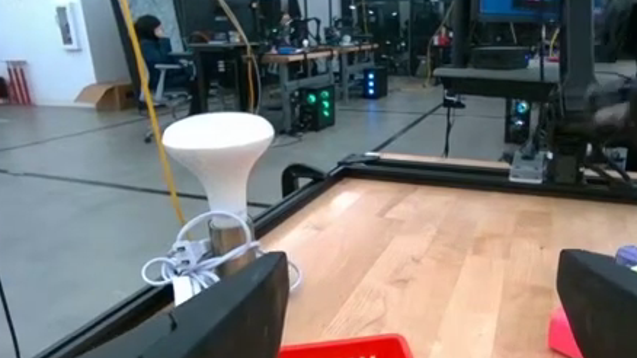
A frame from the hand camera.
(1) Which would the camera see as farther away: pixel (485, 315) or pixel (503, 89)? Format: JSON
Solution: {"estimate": "pixel (503, 89)"}
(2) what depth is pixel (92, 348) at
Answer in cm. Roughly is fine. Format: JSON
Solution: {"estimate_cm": 40}
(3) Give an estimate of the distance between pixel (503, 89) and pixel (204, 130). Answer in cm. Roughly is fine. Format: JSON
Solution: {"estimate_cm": 91}
